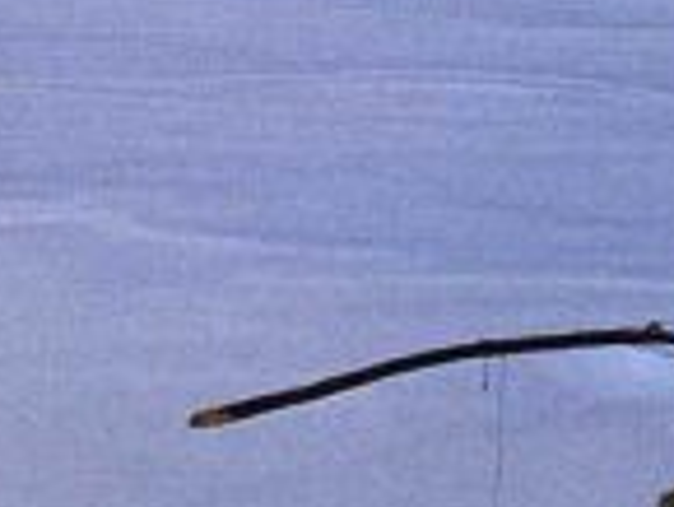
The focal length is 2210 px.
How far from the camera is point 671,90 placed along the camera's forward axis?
9.86 metres

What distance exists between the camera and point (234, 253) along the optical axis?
19.4 feet

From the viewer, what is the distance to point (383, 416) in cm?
436

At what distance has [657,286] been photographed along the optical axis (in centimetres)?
560

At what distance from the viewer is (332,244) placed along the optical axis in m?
6.08

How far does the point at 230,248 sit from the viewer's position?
235 inches

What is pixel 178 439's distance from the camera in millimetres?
4153

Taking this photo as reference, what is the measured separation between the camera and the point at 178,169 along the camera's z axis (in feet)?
24.0

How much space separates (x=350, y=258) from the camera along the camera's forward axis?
5.88 metres
